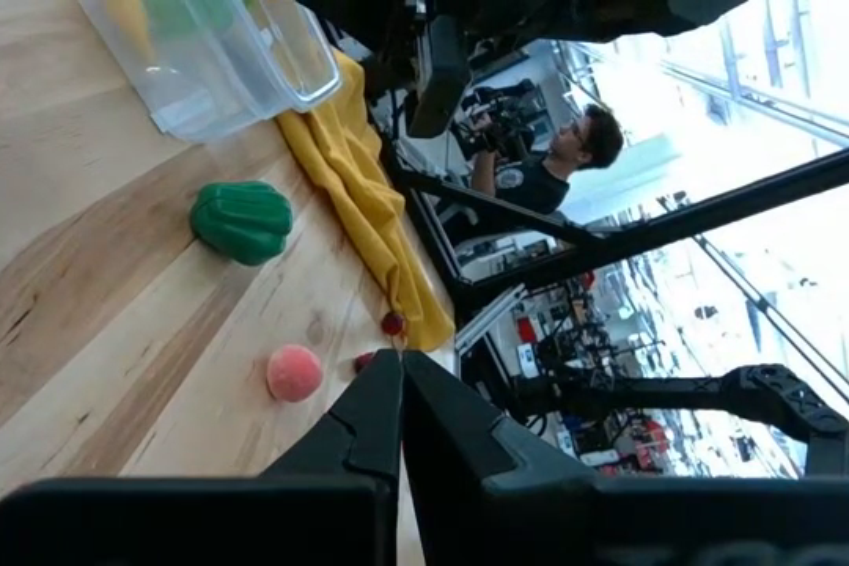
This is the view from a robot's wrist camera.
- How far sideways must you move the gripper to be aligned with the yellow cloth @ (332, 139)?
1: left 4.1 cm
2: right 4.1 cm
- 1
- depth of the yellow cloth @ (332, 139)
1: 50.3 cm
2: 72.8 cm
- 1
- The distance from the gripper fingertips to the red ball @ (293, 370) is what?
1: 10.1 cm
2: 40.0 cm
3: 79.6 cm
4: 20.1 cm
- 4
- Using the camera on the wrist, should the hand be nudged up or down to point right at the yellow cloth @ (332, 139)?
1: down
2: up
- 2
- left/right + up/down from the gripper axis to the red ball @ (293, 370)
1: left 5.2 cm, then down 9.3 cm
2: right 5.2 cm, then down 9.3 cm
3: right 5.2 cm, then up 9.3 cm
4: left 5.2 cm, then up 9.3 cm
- 1
